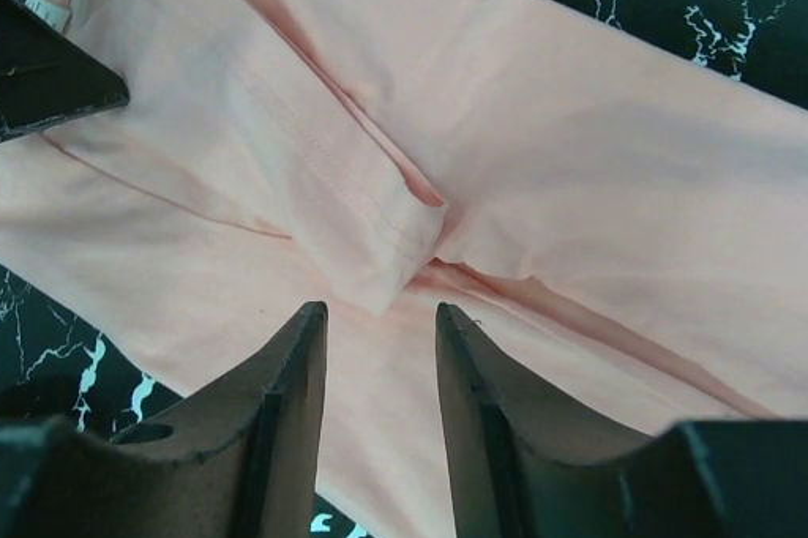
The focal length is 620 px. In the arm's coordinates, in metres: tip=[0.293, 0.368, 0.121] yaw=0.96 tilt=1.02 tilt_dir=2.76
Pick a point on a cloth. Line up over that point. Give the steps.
Cloth: at (368, 128)
Spot straight below the gripper: (470, 313)
Offset right in the image ≈ -0.038 m
Offset up in the image ≈ 0.075 m
Image right, in the arm's axes = (cos(yaw), sin(yaw)) = (cos(0.96), sin(0.96)) = (0.574, 0.819)
Image up, in the arm's axes = (-sin(yaw), cos(yaw)) = (-0.819, 0.574)
Move = offset right × image right + offset up × image up = -0.038 × (0.574, 0.819) + 0.075 × (-0.819, 0.574) = (-0.083, 0.012) m
New position = tip + move = (0.293, 0.368) + (-0.083, 0.012) = (0.210, 0.380) m
Distance to move = √((-0.083)² + 0.012²) = 0.084 m
Lined up before the move (within 0.02 m)? 0.084 ≥ 0.02, so no
